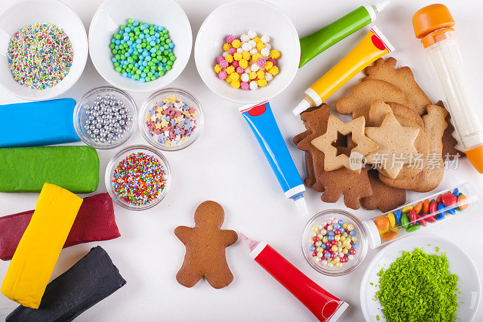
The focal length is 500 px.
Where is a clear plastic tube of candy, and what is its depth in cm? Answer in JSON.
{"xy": [420, 214], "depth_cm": 45.8}
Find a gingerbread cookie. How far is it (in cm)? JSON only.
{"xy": [206, 247], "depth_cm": 45.5}
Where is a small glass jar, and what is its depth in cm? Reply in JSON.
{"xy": [326, 231], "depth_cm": 46.1}
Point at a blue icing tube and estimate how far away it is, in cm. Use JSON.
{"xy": [276, 150], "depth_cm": 45.9}
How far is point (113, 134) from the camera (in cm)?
45.5
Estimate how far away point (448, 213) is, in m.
0.458
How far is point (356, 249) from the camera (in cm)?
46.3
